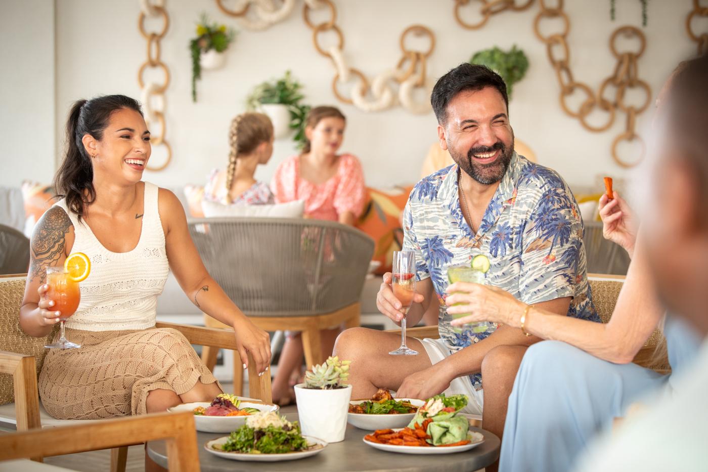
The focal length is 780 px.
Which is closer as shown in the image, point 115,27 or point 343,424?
point 343,424

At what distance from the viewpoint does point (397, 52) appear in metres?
5.79

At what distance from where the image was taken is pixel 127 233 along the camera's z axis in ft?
7.16

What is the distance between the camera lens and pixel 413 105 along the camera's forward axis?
571 cm

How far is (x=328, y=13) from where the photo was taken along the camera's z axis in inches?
225

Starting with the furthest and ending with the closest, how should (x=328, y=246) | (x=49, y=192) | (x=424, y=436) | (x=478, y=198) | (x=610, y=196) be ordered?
(x=49, y=192), (x=328, y=246), (x=478, y=198), (x=610, y=196), (x=424, y=436)

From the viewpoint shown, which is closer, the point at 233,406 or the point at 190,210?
the point at 233,406

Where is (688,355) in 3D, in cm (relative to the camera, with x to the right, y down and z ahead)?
(65, 23, 153)

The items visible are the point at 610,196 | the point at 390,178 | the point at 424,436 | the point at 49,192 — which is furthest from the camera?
the point at 390,178

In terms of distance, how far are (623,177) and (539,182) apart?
4152 mm

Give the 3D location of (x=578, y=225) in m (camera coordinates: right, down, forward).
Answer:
(0.59, -0.03, 2.04)

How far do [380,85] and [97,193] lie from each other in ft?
12.1

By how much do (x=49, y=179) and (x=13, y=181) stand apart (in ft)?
0.76

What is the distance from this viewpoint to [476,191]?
221 centimetres

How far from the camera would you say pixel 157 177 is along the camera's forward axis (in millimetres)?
5660

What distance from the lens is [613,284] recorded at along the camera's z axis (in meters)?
2.29

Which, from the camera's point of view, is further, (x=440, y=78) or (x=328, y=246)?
(x=328, y=246)

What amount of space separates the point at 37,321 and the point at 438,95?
4.07 feet

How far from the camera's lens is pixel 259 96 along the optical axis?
5.50 meters

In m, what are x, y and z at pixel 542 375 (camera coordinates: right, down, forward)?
(0.36, 0.27, 1.51)

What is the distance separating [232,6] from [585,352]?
466cm

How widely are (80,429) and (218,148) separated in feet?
15.1

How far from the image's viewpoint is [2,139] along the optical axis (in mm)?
5258
